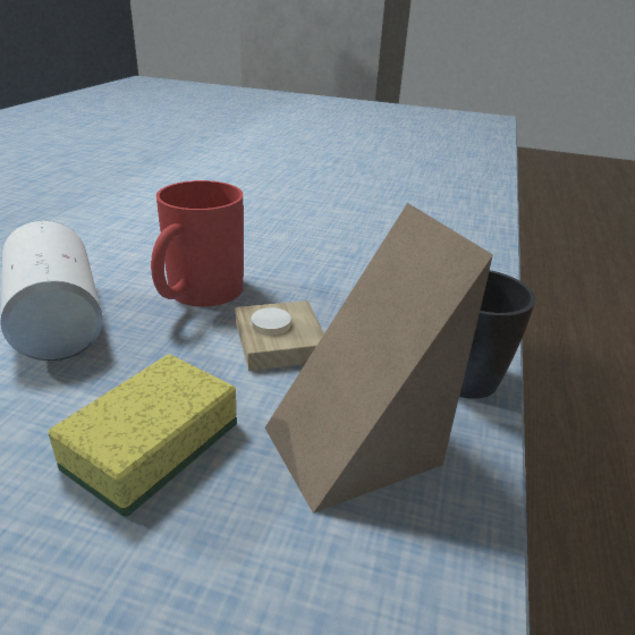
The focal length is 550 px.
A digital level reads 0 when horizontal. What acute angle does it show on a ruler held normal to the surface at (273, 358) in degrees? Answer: 0
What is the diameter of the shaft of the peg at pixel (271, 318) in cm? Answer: 3.1
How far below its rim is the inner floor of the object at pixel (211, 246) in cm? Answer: 8.4
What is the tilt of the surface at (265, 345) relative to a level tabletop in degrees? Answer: 1
